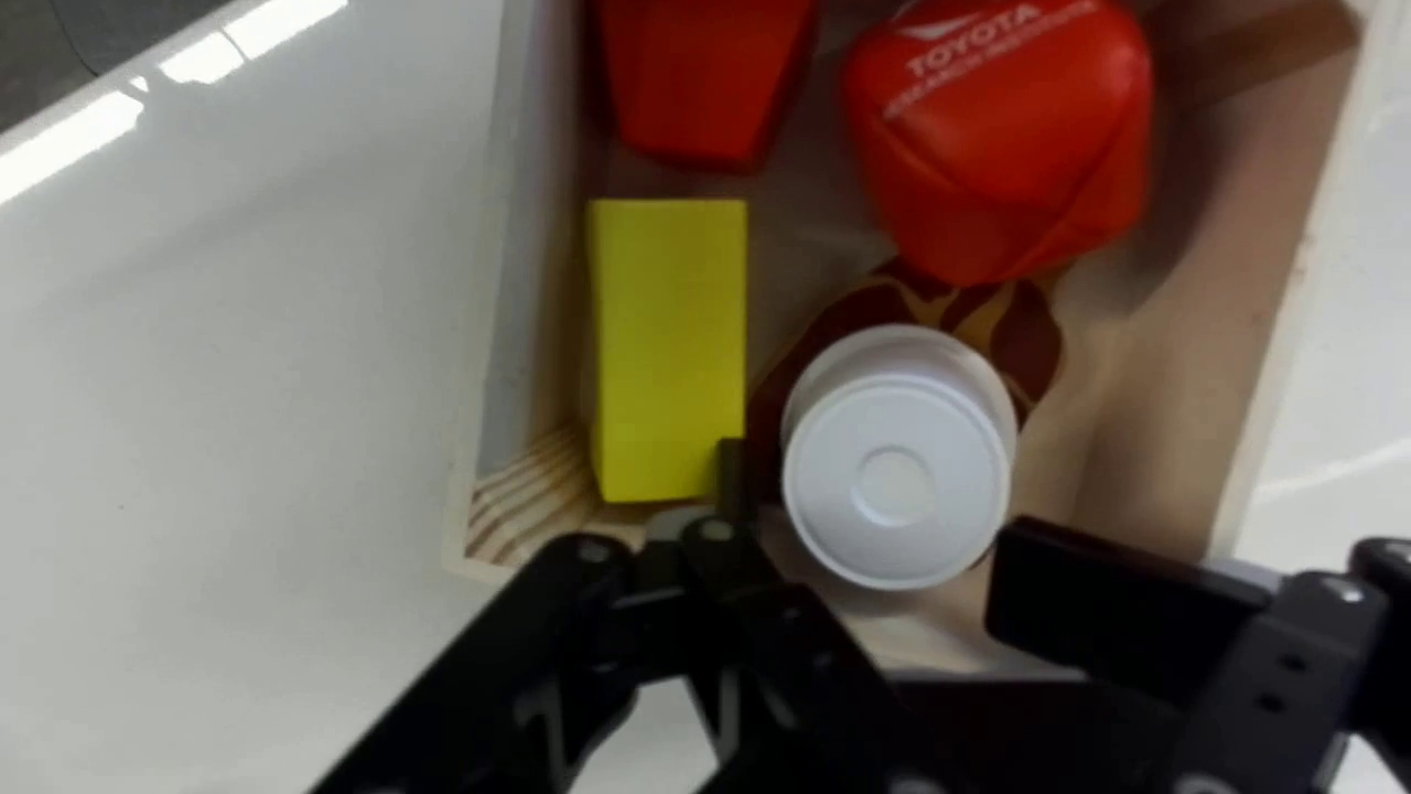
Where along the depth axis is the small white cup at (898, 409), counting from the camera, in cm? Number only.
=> 13.1
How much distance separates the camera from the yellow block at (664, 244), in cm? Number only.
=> 15.4
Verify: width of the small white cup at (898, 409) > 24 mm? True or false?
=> true
